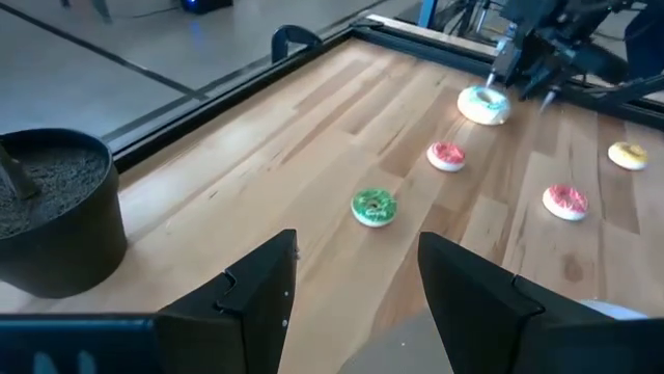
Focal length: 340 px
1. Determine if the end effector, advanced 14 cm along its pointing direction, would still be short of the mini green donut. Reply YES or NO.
YES
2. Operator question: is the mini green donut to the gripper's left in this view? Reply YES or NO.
NO
